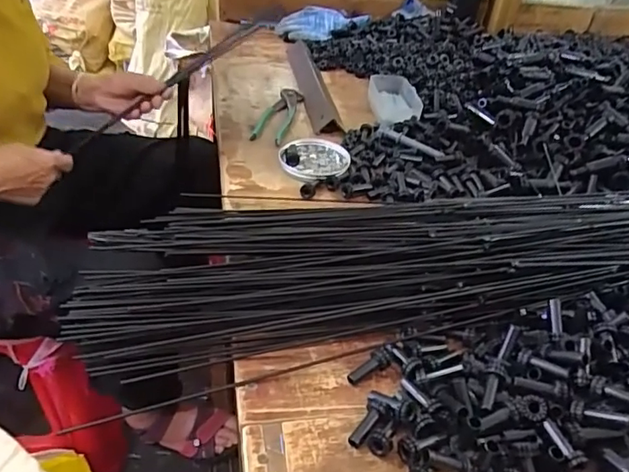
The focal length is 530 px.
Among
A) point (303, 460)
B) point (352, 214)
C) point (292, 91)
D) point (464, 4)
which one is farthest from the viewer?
point (464, 4)

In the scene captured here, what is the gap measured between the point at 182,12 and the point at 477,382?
1.70 metres

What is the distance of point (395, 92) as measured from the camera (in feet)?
2.77

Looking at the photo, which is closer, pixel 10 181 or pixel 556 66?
pixel 10 181

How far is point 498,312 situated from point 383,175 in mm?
243

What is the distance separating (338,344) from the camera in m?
0.46

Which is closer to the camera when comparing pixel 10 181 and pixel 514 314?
pixel 514 314

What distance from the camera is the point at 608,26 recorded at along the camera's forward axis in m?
1.18

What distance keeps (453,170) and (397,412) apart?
37.0 centimetres

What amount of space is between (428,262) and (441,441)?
0.524 ft

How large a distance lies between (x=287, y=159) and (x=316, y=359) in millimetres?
301

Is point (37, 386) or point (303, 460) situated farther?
point (37, 386)

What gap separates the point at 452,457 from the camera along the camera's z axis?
0.38 meters

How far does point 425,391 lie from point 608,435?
0.13 meters

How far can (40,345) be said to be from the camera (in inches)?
33.61

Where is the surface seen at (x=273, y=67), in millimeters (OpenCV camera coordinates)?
(-72, -296, 921)

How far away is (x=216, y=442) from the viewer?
95.6cm

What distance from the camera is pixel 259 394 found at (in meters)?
0.41

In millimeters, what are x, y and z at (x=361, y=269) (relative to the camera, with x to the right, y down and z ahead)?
(43, 30, 485)

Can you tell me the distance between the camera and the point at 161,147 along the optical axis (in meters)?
0.95

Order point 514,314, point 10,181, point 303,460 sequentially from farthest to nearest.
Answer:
point 10,181, point 514,314, point 303,460

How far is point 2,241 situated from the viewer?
0.68 m

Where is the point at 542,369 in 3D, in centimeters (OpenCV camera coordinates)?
(17.9, 10.5, 42.0)
